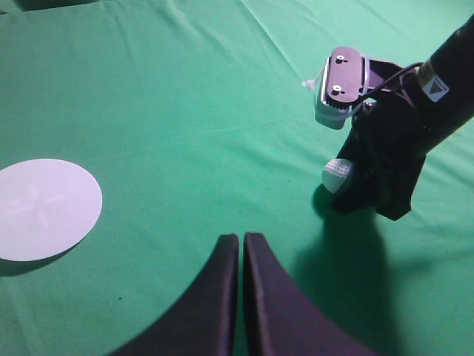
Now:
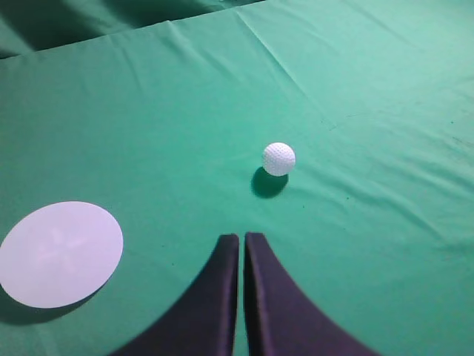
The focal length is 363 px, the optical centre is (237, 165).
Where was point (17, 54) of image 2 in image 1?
[5, 12]
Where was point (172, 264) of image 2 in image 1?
[152, 227]
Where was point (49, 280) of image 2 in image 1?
[22, 234]
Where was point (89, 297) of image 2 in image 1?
[63, 254]
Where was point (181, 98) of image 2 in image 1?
[172, 68]
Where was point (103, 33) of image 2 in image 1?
[97, 0]
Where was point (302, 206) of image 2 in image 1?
[287, 181]
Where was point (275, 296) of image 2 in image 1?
on the gripper
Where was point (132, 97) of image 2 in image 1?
[122, 63]
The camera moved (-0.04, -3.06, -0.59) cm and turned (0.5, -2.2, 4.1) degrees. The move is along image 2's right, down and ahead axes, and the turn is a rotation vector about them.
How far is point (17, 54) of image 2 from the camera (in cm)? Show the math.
Match in image 1: (5, 12)
Lens distortion: small
Corrected for the turn = (5, 12) rotated by (-0.5, 2.2, -4.1) degrees = (15, 35)
Disparity in y = 35 - 54 = -19 px
Pixels from centre = 35 - 165 = -130 px
Depth = (focal length × move down - pixels from centre × move ahead) / disparity = (363 × (-3.06) - (-130) × (-0.59)) / (-19) = (-1110.78 - 76.7) / (-19) = -1187.48 / (-19) = 62.5 cm
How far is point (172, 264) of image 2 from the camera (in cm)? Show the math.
Match in image 1: (152, 227)
Lens distortion: small
Corrected for the turn = (152, 227) rotated by (-0.5, 2.2, -4.1) degrees = (171, 235)
Disparity in y = 235 - 264 = -29 px
Pixels from centre = 235 - 165 = 70 px
Depth = (focal length × move down - pixels from centre × move ahead) / disparity = (363 × (-3.06) - 70 × (-0.59)) / (-29) = (-1110.78 - (-41.3)) / (-29) = -1069.48 / (-29) = 36.9 cm
